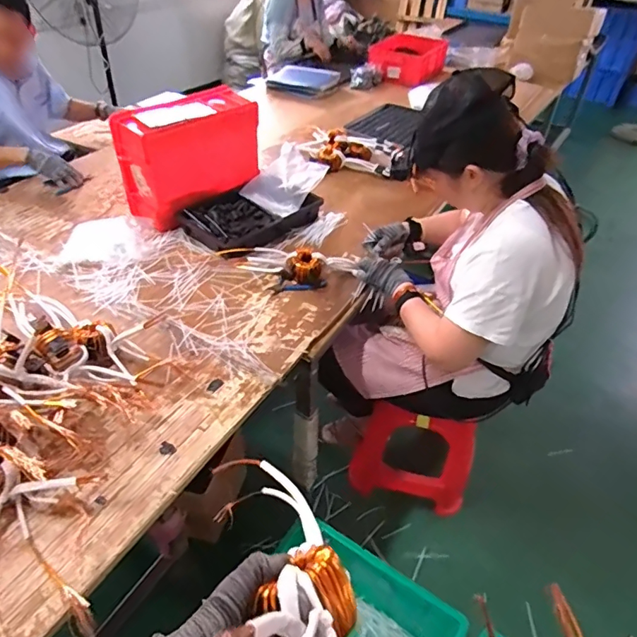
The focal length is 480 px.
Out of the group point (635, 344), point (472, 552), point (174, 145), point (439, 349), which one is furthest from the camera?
point (635, 344)

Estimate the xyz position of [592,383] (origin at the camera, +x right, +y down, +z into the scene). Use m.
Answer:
(1.085, 0.256, 1.893)

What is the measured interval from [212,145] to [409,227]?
59.3 cm

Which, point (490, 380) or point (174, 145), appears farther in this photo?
point (174, 145)

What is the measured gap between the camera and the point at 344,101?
2.25 metres

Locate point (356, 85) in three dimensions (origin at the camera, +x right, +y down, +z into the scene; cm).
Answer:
(18.7, -113.5, 232.0)

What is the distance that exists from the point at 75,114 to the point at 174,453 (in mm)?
1625

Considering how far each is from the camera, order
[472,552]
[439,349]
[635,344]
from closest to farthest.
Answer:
[439,349]
[472,552]
[635,344]

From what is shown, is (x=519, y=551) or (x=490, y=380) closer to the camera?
(x=490, y=380)

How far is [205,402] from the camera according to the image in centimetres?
92.3

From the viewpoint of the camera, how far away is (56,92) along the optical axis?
172.8 centimetres

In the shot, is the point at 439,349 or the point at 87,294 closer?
the point at 439,349

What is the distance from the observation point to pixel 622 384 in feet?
6.31

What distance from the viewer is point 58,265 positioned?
1.22 metres

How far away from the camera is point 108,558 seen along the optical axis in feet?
2.33

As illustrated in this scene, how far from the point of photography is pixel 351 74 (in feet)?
7.68

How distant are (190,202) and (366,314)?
23.61 inches

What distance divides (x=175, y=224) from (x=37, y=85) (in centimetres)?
79.0

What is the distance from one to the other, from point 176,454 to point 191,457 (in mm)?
28

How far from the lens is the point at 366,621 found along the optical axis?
3.792 feet

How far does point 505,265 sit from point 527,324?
148mm

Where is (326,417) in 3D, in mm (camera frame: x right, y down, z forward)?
(29, 349, 1676)

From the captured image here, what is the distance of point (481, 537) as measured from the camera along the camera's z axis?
4.826 ft
